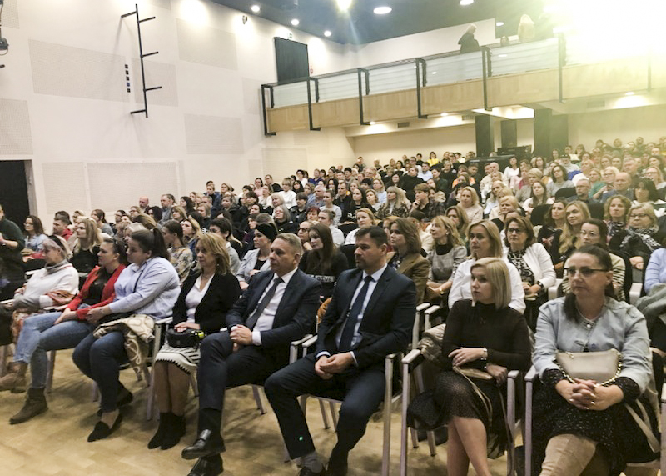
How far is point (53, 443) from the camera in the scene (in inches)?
122

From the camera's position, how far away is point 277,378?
8.45 feet

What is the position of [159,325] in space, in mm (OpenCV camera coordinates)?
(-1104, 556, 3348)

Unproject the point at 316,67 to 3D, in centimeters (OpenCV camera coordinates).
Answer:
(-50, -529, 1633)

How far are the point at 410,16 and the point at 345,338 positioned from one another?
48.0ft

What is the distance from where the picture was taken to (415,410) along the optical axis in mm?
2340

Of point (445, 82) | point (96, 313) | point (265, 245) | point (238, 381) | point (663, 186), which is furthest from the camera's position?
point (445, 82)

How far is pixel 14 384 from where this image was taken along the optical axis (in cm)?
377

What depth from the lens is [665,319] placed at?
266 cm

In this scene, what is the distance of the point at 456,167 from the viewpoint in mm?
11125

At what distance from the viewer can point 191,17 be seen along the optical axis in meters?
12.4

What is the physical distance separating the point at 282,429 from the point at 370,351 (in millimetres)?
571

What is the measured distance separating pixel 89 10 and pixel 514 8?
34.6ft

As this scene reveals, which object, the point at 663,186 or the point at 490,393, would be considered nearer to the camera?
the point at 490,393

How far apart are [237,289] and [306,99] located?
35.2ft

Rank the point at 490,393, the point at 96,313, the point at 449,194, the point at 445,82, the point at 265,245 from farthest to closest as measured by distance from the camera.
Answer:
1. the point at 445,82
2. the point at 449,194
3. the point at 265,245
4. the point at 96,313
5. the point at 490,393

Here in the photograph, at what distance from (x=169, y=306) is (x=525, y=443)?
2359 millimetres

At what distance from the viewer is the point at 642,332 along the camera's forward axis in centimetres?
214

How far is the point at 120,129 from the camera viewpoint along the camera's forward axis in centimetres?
1087

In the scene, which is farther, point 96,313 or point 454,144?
point 454,144

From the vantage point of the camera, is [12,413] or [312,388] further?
[12,413]

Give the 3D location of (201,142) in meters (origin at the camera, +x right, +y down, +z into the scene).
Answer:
(-3.15, -2.27, 12.58)

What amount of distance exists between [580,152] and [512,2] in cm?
545
